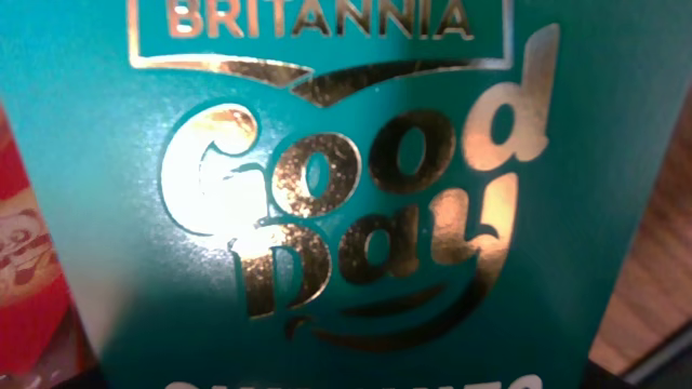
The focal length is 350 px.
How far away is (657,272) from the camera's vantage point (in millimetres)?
107

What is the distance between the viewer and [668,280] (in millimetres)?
108

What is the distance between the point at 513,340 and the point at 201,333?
0.163ft

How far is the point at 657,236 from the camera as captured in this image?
0.102m

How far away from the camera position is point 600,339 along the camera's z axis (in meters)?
0.115

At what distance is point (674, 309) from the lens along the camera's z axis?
0.369 ft

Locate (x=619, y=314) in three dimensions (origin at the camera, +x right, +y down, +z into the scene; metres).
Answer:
(0.087, 0.039, 0.112)

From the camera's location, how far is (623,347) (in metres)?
0.117

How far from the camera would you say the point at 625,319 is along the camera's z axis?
113mm

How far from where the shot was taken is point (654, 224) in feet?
0.329

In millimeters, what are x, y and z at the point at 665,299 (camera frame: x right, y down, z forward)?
(101, 33, 111)

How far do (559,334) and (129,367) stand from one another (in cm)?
7.0

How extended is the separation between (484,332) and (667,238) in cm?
8.6
